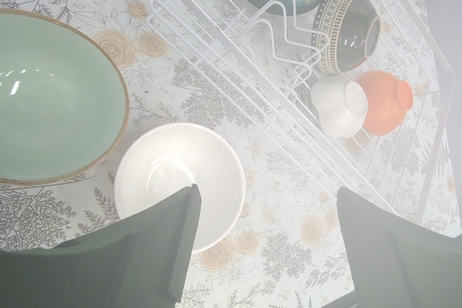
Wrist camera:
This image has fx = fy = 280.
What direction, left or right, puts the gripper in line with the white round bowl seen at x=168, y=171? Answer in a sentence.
I'm going with left.
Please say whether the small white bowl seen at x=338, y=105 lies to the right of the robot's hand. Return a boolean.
True
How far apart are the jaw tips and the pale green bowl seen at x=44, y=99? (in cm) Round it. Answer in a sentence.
Distance is 23 cm.
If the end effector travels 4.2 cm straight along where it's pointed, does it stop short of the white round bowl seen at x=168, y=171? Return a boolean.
True
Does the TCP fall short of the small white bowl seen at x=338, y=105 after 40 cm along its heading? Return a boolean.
False
